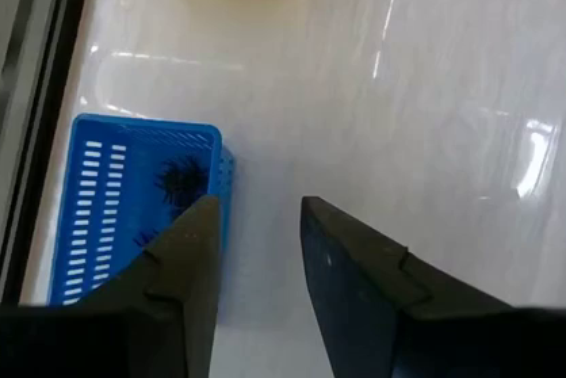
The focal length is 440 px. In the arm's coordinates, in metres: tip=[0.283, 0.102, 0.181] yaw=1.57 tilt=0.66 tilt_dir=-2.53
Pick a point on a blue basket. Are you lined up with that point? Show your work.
Blue basket: at (123, 209)
Spot straight below the gripper: (359, 213)
Gap right in the image ~ -0.174 m
Gap up in the image ~ 0.005 m
Image right, in the arm's axes = (cos(yaw), sin(yaw)) = (cos(1.57), sin(1.57)) = (0.001, 1.000)
Image up, in the arm's axes = (-sin(yaw), cos(yaw)) = (-1.000, 0.001)
Move = gap right * image right + gap up * image up = -0.174 * (0.001, 1.000) + 0.005 * (-1.000, 0.001) = (-0.005, -0.174) m
New position = tip + move = (0.283, 0.102) + (-0.005, -0.174) = (0.278, -0.072) m
Distance to move = sqrt((-0.005)**2 + (-0.174)**2) = 0.174 m
Lined up (within 0.02 m)? 0.174 >= 0.02, so no
